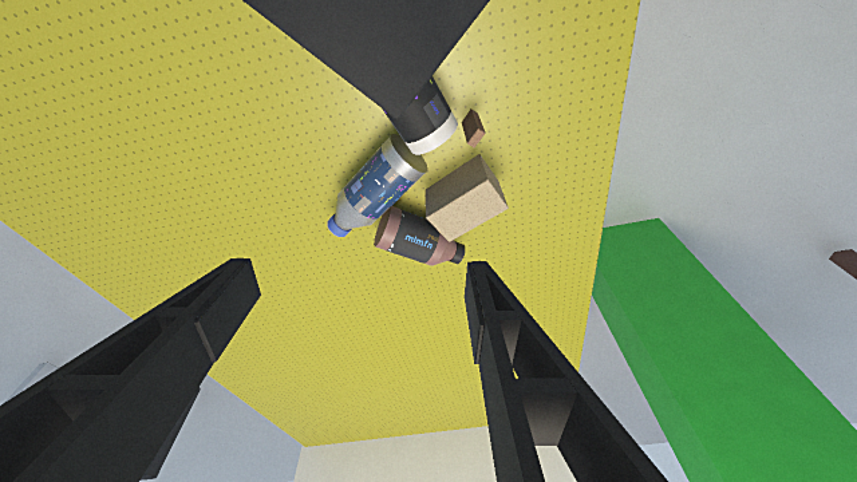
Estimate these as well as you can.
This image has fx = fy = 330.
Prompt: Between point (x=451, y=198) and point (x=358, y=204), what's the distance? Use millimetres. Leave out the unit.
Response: 107

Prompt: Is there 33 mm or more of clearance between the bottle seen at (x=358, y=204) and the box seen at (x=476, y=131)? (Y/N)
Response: Y

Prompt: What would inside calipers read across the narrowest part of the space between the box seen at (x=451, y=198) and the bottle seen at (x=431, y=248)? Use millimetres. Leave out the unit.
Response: 8

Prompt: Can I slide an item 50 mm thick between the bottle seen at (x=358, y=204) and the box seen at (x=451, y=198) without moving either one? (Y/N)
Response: N

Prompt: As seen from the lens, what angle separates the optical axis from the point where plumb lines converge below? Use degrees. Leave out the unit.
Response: 41

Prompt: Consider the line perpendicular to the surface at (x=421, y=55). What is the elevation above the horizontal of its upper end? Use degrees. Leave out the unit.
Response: 90

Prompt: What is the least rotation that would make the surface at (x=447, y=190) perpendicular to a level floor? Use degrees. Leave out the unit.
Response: 0

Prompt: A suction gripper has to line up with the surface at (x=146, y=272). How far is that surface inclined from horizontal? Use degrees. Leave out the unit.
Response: 0

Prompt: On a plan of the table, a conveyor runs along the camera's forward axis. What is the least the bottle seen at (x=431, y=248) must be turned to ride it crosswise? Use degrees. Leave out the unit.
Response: 27

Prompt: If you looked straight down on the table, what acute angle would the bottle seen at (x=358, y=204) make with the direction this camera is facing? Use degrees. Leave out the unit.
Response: 46

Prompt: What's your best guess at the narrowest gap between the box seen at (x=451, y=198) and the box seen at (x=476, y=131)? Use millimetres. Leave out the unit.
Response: 37

